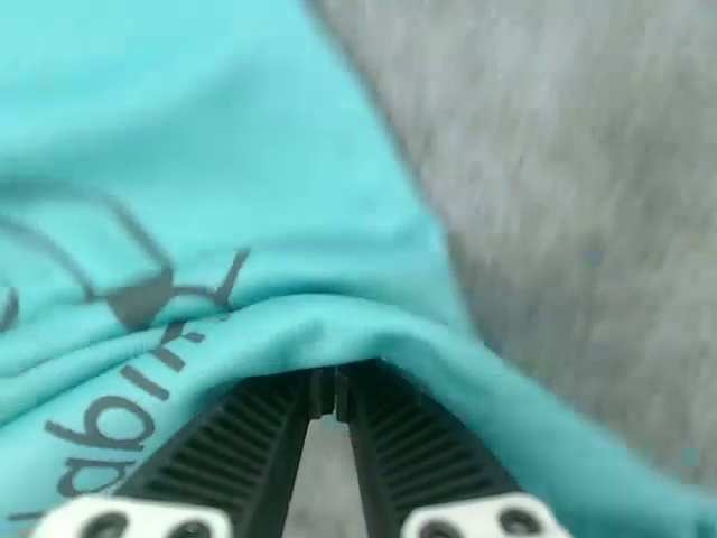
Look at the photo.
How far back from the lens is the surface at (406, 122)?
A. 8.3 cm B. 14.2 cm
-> B
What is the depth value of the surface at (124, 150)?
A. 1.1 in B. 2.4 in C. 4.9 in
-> C
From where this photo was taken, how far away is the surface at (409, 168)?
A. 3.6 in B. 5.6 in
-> B
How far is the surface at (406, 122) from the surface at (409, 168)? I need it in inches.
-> 0.5 in
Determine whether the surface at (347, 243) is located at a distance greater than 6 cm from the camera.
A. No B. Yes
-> B
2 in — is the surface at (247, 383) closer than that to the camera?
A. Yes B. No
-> B
